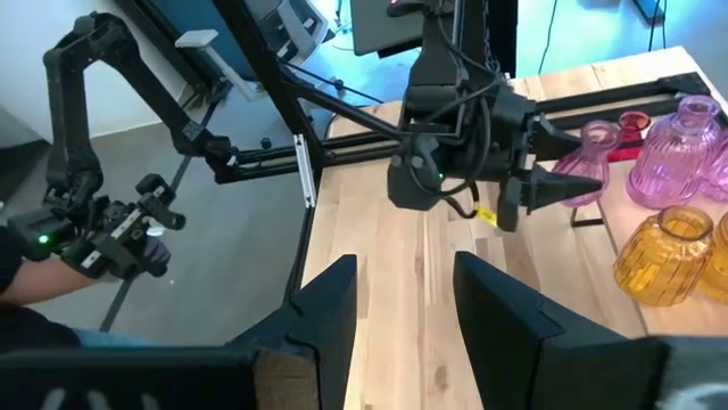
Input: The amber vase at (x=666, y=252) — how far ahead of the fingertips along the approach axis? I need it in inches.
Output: 7.4 in.
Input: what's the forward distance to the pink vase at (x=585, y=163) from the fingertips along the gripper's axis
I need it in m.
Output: 0.302 m.
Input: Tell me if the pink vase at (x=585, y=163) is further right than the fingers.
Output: Yep.
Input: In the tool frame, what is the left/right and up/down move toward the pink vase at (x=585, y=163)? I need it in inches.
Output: Right by 8.9 in / down by 1.7 in.
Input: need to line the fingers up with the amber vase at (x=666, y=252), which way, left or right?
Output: Right.
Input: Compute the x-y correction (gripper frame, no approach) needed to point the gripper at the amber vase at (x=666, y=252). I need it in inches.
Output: Right by 9.6 in / down by 3.6 in.
